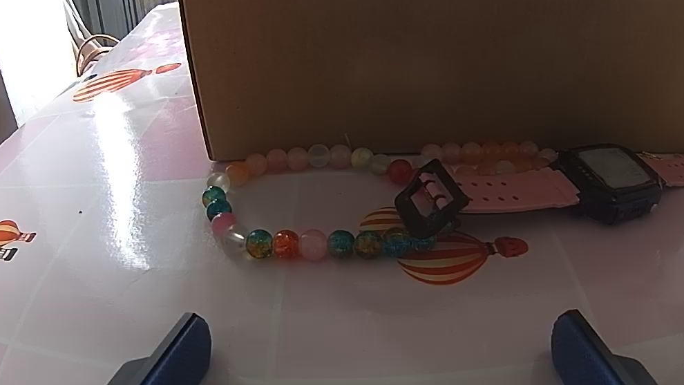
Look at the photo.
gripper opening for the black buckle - 1.1 inches
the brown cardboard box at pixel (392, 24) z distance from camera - 6.9 inches
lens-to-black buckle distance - 6.8 inches
